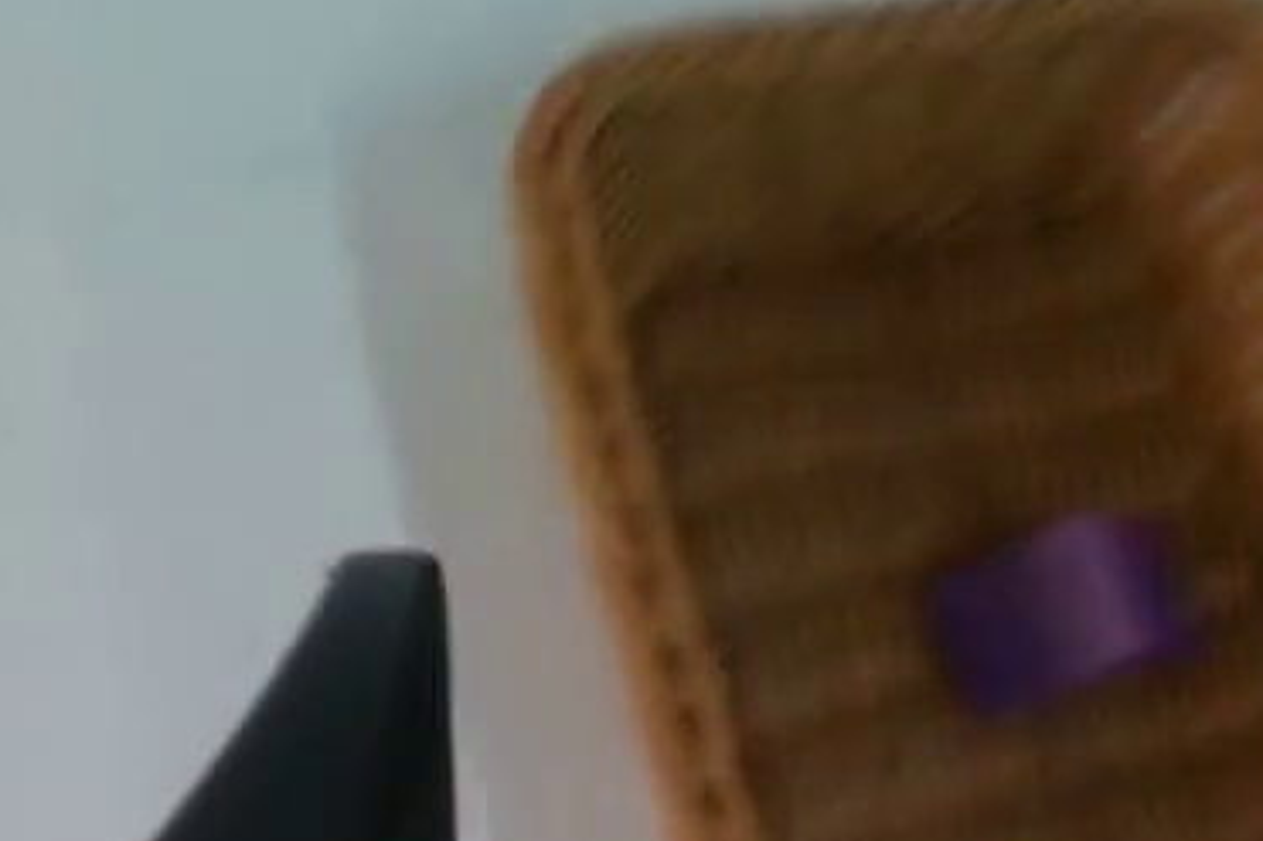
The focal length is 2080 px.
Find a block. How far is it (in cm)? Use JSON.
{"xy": [1057, 611], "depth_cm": 44.5}
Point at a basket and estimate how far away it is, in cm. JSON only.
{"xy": [995, 417], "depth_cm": 48.3}
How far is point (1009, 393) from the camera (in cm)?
48.7
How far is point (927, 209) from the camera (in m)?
0.505
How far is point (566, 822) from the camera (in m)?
0.429
